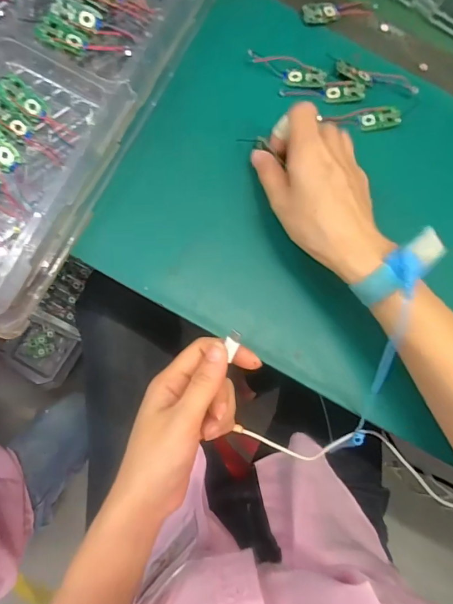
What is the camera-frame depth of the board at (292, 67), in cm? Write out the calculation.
Opposite edges: (247, 53), (324, 86)
Real size parallel to the image plane ≈ 7.5 cm
Size in pixels = √((324 − 247)² + (86 − 53)²) = 84 px
Focal length ≈ 410 px
Distance from the camera = focal length × real size / size in pixels = 410 × 7.5 / 84 = 36.6 cm
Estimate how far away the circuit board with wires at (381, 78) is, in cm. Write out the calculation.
Opposite edges: (334, 68), (418, 89)
Real size parallel to the image plane ≈ 7.8 cm
Size in pixels = √((418 − 334)² + (89 − 68)²) = 87 px
Distance from the camera = focal length × real size / size in pixels = 410 × 7.8 / 87 = 36.8 cm
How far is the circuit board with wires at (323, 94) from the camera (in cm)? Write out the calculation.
Opposite edges: (279, 95), (366, 90)
Real size parallel to the image plane ≈ 7.8 cm
Size in pixels = √((366 − 279)² + (95 − 90)²) = 87 px
Distance from the camera = focal length × real size / size in pixels = 410 × 7.8 / 87 = 36.8 cm
